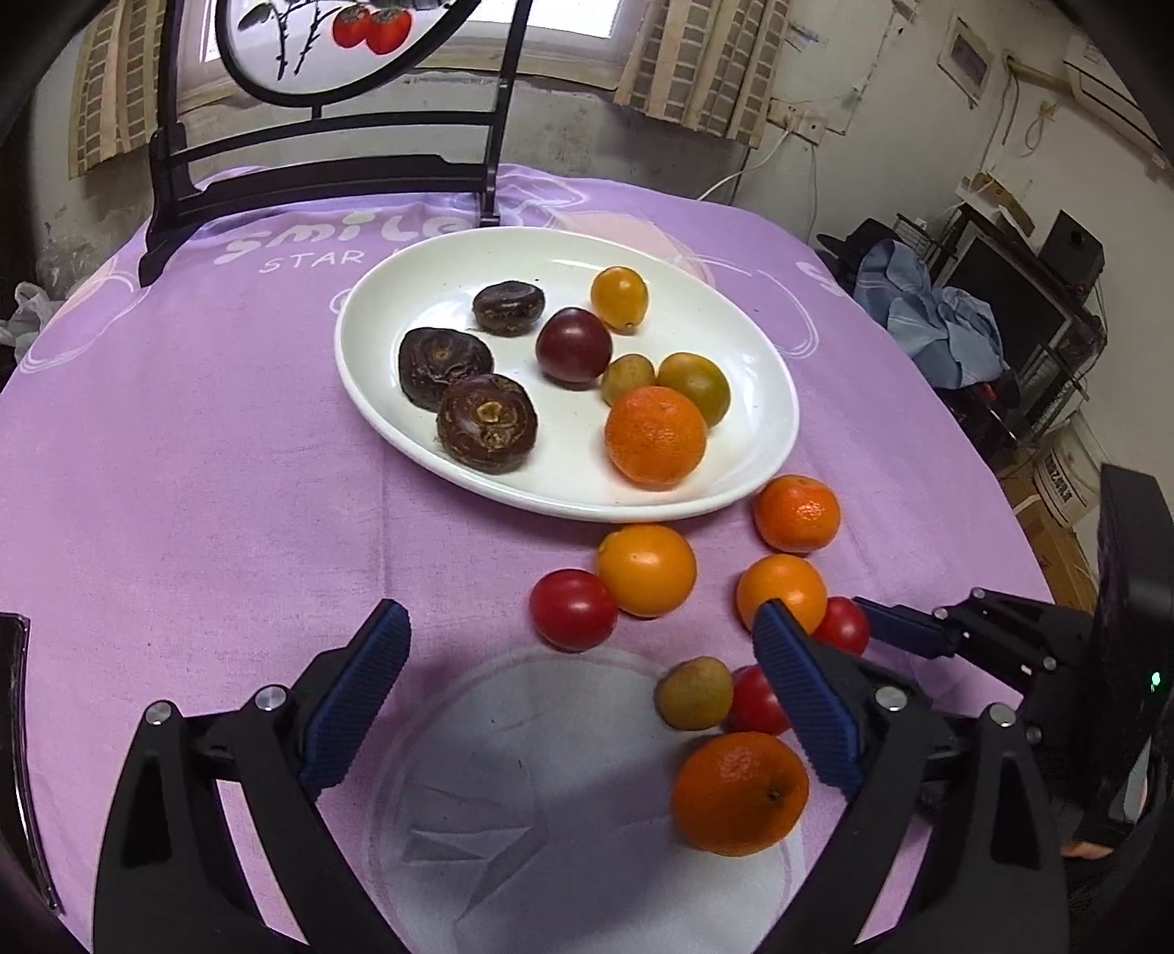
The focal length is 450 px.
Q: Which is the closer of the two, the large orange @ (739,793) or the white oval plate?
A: large orange
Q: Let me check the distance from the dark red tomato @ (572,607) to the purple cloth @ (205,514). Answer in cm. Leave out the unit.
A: 16.3
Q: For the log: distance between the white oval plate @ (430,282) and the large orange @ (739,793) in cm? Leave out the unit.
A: 30.2
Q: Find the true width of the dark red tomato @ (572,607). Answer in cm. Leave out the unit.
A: 2.7
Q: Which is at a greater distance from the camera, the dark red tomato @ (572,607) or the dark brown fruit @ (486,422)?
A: dark brown fruit
